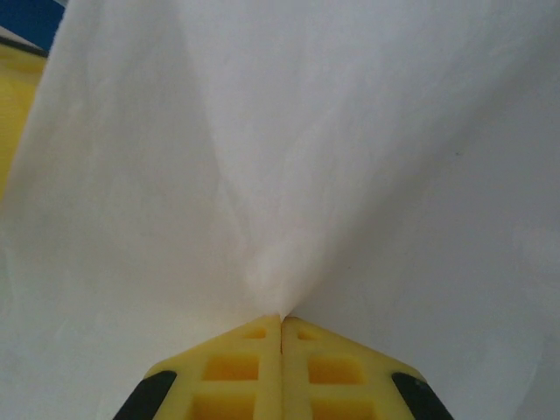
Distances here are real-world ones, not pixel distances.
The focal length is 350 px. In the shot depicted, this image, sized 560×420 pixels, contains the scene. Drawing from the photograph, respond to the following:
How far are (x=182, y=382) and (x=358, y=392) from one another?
0.031 metres

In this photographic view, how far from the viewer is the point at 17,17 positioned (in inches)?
24.89

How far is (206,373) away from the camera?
66 millimetres

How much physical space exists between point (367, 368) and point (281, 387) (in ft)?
0.058

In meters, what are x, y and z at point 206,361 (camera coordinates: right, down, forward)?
(-0.014, 0.030, 0.068)

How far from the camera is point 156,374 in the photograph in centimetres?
6.2

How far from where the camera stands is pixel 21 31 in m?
0.640

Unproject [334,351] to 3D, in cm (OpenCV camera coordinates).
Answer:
(1.2, 2.9, 7.1)

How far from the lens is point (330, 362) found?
71 mm

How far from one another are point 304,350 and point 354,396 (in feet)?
0.052

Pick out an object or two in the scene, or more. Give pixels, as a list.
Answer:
- white paper napkin [289, 148]

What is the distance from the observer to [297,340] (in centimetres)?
7.6

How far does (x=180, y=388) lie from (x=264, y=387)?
1.4 cm

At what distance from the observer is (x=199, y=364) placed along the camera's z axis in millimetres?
66

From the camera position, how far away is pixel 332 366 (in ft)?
0.235
